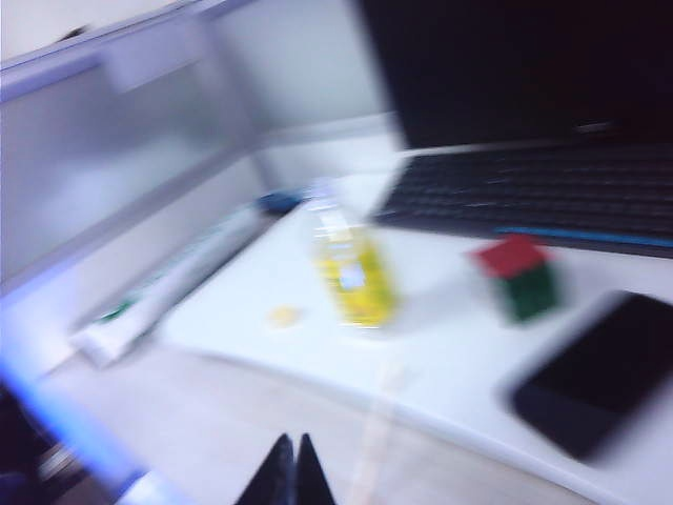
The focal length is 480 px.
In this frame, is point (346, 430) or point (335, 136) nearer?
point (346, 430)

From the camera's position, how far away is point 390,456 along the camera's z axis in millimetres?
445

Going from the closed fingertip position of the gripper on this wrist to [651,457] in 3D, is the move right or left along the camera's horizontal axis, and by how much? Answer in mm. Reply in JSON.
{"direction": "right", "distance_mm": 207}

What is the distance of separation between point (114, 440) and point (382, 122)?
62.6 cm

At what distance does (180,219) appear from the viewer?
0.94 metres

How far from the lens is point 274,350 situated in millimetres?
547

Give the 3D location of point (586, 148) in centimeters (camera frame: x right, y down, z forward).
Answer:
(28.7, -12.0, 56.7)

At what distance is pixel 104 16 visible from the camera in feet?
3.04

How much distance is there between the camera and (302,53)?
0.86 m

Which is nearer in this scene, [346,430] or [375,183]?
[346,430]

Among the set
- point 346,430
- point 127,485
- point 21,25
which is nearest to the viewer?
point 346,430

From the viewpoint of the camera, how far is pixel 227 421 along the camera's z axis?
0.56 metres

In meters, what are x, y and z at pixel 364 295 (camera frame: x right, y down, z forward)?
(0.021, 0.042, 0.459)

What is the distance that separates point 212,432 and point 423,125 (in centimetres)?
48.5

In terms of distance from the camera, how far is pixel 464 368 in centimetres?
42.5

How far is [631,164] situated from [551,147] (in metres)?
0.10

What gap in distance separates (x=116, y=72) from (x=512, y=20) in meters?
0.66

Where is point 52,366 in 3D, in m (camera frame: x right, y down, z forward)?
(-0.480, 0.191, 0.794)

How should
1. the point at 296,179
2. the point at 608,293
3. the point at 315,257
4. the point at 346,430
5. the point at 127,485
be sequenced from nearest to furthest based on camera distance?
the point at 608,293
the point at 346,430
the point at 127,485
the point at 315,257
the point at 296,179

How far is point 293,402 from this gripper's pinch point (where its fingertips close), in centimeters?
47.4

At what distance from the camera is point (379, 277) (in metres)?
0.46

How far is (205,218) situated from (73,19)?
17.15 inches

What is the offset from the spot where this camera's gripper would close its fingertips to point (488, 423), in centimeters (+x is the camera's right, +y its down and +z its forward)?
(12.2, 9.6, 27.6)

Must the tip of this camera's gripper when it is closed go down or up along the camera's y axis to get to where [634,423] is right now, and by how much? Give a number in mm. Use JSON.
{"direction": "down", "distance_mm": 78}

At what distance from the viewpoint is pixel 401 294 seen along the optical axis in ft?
1.81

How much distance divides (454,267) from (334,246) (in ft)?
0.60

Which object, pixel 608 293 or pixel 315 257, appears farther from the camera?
pixel 315 257
